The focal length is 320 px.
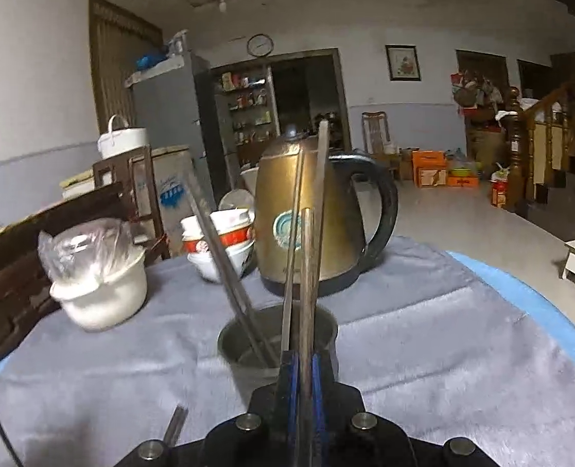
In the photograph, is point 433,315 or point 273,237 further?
point 273,237

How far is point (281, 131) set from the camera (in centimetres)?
472.4

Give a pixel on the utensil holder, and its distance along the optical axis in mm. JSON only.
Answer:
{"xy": [240, 351], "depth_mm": 205}

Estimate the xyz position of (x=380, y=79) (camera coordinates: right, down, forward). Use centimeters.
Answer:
(128.2, -224.0, 400.9)

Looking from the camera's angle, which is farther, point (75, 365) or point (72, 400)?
point (75, 365)

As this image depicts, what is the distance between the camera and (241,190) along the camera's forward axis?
260.2cm

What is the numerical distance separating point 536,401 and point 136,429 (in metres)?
0.38

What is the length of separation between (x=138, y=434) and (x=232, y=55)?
4.71m

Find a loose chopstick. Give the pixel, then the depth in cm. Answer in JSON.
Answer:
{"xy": [175, 423], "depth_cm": 24.2}

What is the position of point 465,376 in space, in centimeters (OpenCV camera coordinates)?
(16.7, 13.0, 24.1)

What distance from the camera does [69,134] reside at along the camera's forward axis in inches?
68.86

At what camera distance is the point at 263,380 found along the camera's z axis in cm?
16.9

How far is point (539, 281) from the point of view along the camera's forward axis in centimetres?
136.1

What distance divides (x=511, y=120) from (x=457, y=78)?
215.1 centimetres

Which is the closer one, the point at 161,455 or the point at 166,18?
the point at 161,455

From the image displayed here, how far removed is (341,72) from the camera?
13.216ft

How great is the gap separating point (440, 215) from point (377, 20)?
122.77 inches

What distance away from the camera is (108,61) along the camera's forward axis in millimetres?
2198

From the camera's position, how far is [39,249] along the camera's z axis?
1.356 feet
